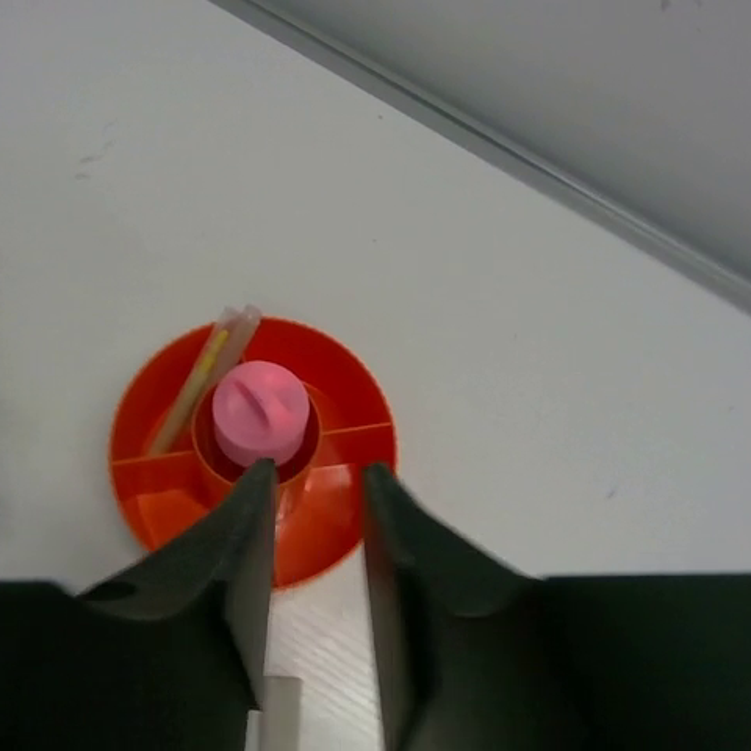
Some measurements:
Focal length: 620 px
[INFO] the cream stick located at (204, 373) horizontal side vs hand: left
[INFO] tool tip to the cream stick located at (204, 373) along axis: 14.6 centimeters
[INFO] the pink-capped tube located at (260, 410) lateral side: left
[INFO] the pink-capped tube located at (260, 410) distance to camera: 25.7 centimeters
